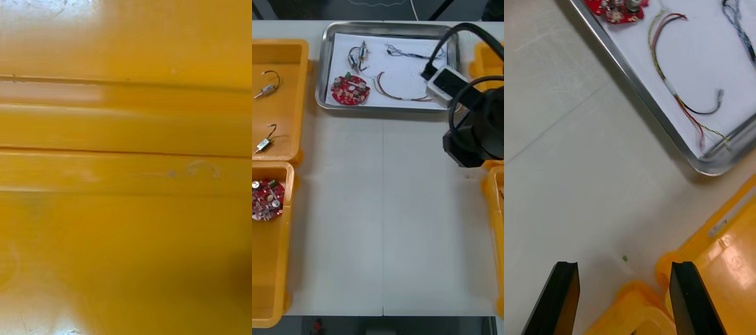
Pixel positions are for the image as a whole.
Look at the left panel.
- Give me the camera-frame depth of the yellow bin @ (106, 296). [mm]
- It's about 220 millimeters away.
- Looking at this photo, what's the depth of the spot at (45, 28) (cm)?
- It's roughly 18.8 centimeters from the lens.
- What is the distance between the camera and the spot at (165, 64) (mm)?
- Around 192 millimeters.
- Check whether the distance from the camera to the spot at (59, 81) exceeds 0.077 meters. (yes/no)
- yes
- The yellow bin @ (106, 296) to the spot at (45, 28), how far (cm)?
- roughly 14.3 centimeters
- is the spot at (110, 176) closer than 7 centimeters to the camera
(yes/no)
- no
